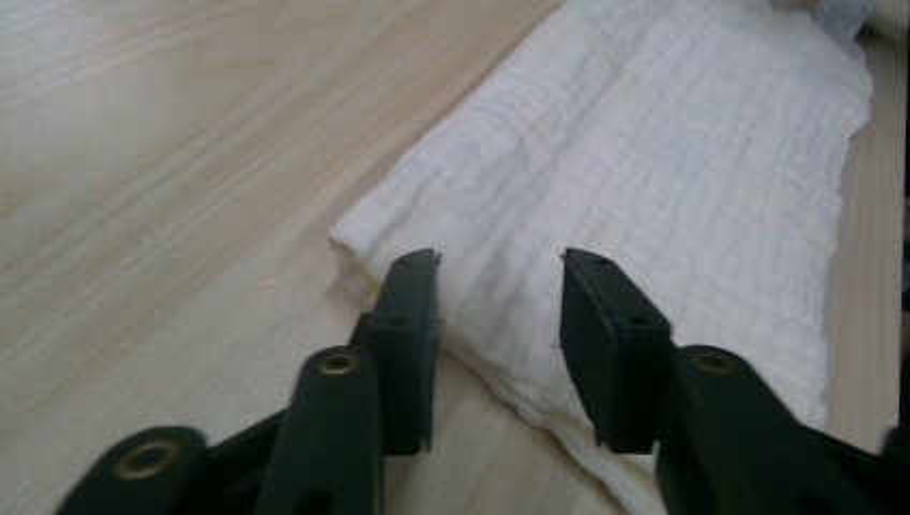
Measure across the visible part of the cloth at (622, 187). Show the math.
True size ≈ 14.7 cm
Edge pixels: (484, 82), (827, 343)
Size in pixels = √((827 − 484)² + (343 − 82)²) = 431 px
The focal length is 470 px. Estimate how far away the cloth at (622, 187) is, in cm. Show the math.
Depth = focal length × true size / size in pixels = 470 × 14.7 / 431 = 16.0 cm
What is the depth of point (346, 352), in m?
0.069
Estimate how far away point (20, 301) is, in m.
0.106
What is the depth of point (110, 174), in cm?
12.6
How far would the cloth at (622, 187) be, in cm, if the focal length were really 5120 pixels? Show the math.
Depth = focal length × true size / size in pixels = 5120 × 14.7 / 431 = 174.6 cm
